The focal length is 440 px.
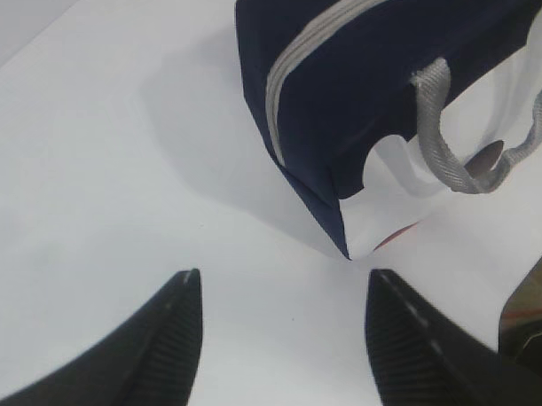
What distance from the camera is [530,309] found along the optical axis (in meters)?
0.36

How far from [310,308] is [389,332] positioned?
29.3 centimetres

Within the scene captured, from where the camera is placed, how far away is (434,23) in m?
0.21

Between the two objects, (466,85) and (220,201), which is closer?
(466,85)

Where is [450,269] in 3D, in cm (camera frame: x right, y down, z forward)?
(15.2, 5.7, 37.4)

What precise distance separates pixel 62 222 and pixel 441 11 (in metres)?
0.41

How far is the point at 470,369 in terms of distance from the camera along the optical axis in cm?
7.3

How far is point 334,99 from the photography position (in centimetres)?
22.5

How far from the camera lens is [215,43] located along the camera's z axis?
50.5cm

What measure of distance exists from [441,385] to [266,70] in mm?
207

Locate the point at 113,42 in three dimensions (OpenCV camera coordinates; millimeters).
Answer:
(-193, -197, 535)

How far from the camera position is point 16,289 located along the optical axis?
1.459 feet

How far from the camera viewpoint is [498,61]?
280mm

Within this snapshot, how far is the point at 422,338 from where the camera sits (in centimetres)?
8.3

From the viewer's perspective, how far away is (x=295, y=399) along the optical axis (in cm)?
36.3

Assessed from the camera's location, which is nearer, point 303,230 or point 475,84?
point 475,84

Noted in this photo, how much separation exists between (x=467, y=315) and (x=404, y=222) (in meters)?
0.09

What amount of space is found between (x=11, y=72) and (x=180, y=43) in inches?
8.77

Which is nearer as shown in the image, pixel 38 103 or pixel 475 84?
pixel 475 84

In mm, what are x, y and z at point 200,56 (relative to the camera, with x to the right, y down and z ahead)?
(-82, -171, 504)

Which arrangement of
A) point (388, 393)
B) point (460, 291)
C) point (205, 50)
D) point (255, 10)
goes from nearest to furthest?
point (388, 393) → point (255, 10) → point (460, 291) → point (205, 50)

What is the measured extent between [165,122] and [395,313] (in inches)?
16.84

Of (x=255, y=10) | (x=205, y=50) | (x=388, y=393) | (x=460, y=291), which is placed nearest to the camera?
(x=388, y=393)
